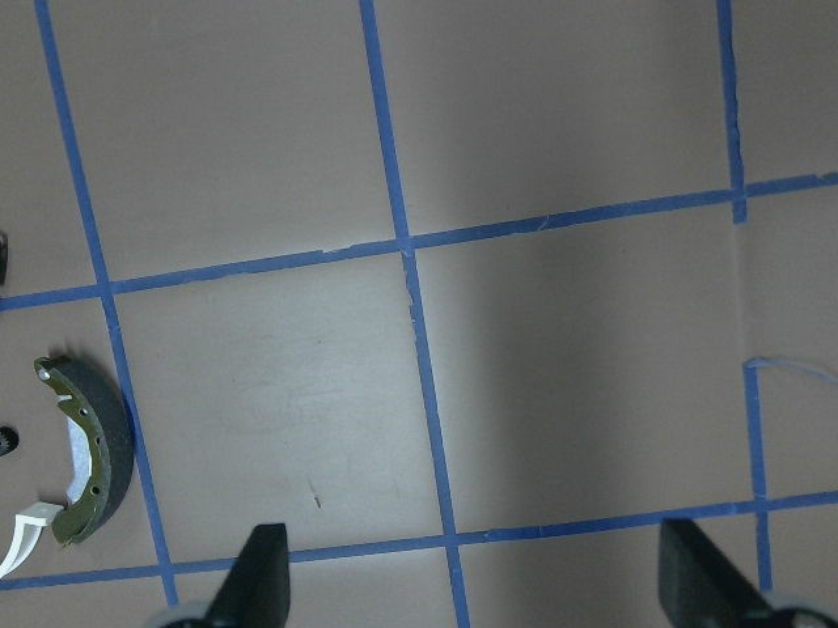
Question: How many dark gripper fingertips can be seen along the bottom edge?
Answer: There are two dark gripper fingertips.

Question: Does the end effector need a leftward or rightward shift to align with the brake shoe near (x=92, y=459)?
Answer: left

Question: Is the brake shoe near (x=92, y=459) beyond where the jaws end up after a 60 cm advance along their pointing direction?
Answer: no

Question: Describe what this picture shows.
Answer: A pale surface marked with a blue grid is seen from above, with a dark curved part and a few partly visible items at the left and the gripper's dark fingertips at the bottom.

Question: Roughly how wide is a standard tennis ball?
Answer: A tennis ball is about 6.7 centimetres across.

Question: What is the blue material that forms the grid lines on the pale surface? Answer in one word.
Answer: Tape

